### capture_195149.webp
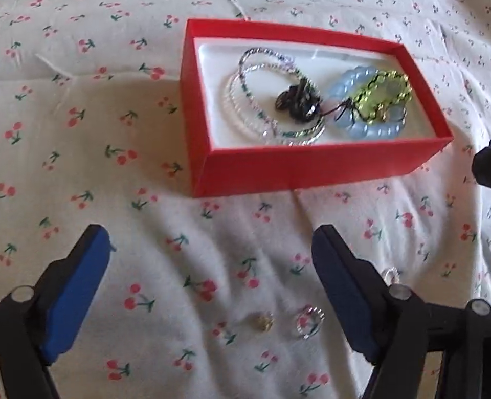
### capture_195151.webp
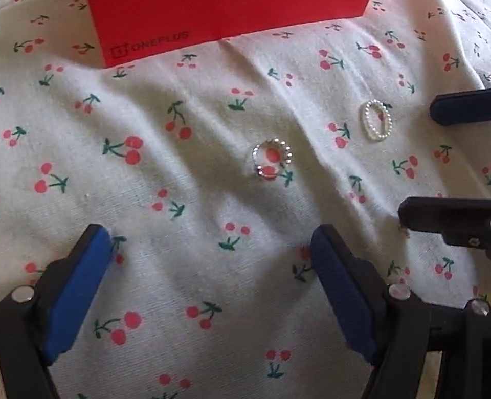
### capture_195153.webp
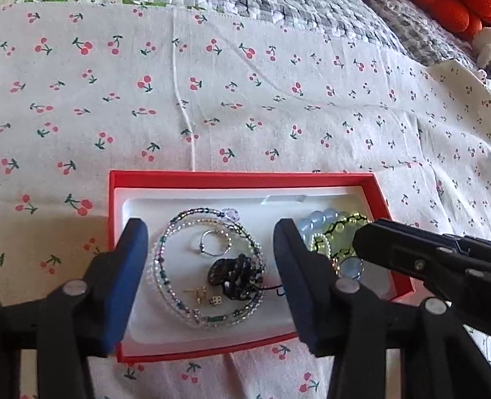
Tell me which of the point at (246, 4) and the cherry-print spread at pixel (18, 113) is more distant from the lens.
The point at (246, 4).
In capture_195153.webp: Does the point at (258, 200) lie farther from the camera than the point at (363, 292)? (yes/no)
Yes.
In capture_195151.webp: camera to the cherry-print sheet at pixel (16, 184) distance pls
Around 10.8 cm.
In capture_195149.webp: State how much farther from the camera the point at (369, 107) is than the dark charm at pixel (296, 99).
Around 2.9 cm.
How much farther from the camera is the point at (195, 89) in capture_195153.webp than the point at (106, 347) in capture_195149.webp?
12.6 cm.
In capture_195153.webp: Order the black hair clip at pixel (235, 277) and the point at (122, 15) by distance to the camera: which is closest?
The black hair clip at pixel (235, 277).
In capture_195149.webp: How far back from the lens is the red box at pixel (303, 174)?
Around 18.1 cm.
